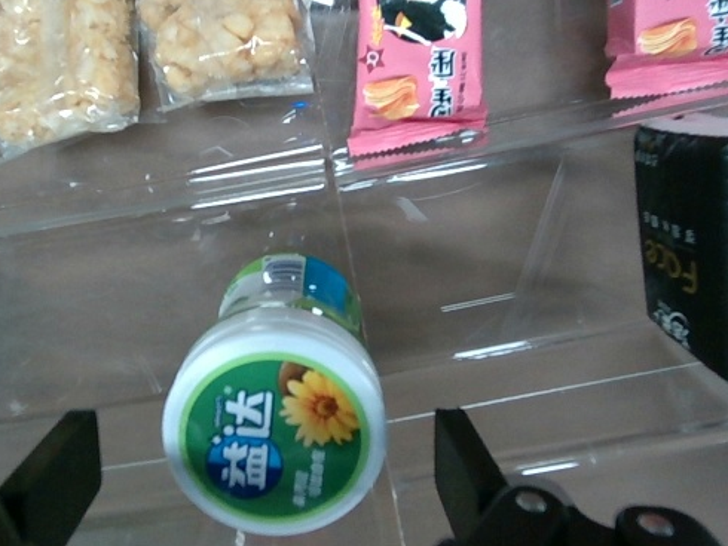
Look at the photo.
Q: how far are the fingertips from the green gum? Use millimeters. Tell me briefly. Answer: The Euclidean distance from the gripper fingertips to the green gum is 21 mm.
